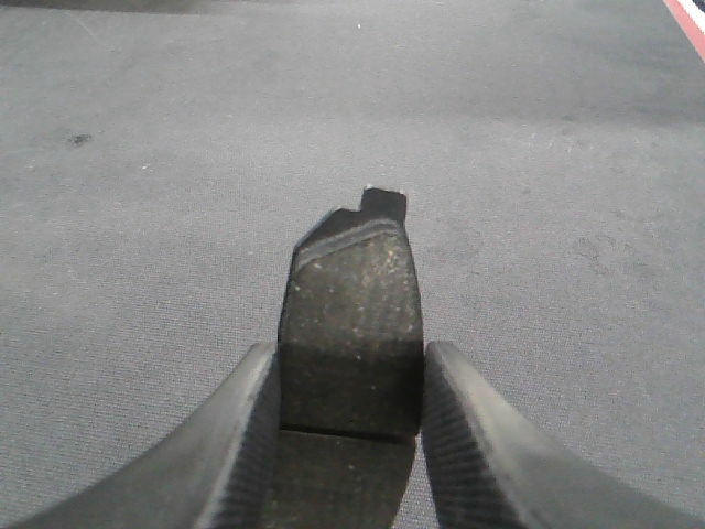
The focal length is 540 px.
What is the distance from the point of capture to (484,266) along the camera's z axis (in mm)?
430

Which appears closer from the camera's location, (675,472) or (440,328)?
(675,472)

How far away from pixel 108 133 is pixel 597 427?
1.790ft

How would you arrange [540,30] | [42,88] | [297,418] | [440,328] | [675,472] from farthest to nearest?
[540,30]
[42,88]
[440,328]
[675,472]
[297,418]

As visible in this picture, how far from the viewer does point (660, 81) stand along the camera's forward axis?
0.649 m

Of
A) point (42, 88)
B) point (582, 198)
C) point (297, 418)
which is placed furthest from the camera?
point (42, 88)

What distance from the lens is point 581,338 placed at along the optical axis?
14.78 inches

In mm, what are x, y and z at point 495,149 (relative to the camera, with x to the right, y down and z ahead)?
(145, -99, 556)

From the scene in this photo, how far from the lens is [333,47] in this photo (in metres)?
0.754

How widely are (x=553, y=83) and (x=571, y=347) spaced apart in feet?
1.315

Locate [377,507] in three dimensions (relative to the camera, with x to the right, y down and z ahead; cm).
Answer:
(0.6, 5.9, 12.4)

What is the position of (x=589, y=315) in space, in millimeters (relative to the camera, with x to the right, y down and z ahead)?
(169, 49, 390)

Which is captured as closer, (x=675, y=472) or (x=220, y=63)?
(x=675, y=472)

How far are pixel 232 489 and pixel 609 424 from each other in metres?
0.317

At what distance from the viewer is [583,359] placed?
1.190ft

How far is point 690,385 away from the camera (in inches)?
13.62

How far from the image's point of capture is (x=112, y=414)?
345mm

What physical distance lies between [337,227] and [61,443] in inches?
11.30

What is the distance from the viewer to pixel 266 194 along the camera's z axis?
510 mm

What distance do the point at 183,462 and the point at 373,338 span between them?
0.190 feet

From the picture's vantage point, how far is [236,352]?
377 millimetres

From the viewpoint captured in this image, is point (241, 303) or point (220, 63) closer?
point (241, 303)

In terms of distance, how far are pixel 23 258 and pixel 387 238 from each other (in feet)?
1.393
